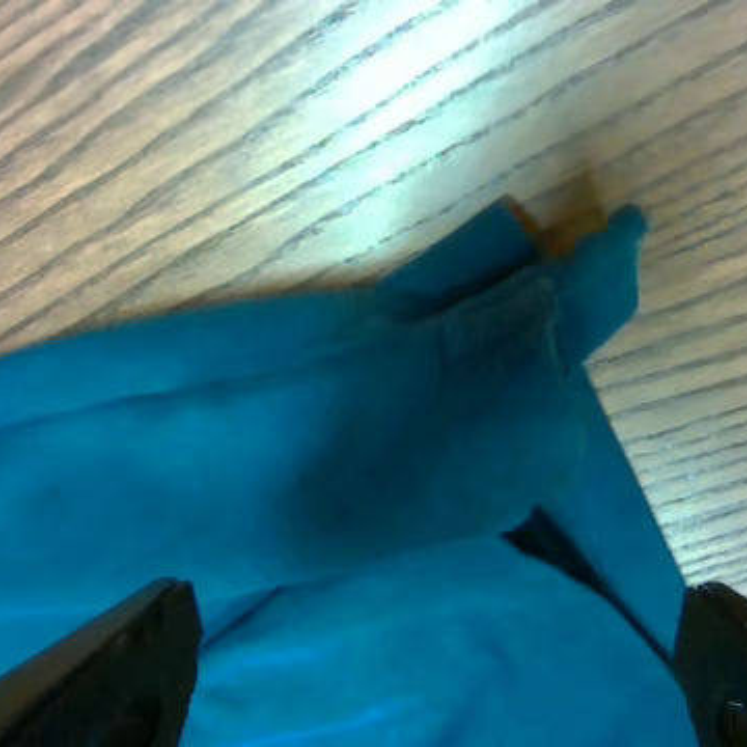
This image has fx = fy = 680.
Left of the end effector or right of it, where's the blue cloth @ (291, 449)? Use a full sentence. Compared with the jaws, the blue cloth @ (291, 449) is off to the left.
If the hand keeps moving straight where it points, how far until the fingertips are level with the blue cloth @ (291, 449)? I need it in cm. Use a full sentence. The approach-axis offset between the TCP and the blue cloth @ (291, 449) is 10.1 centimetres.
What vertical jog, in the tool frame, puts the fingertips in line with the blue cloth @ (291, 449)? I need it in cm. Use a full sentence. The up/down offset of the blue cloth @ (291, 449) from the tool axis, in the gripper frame, is 3.3 centimetres down.
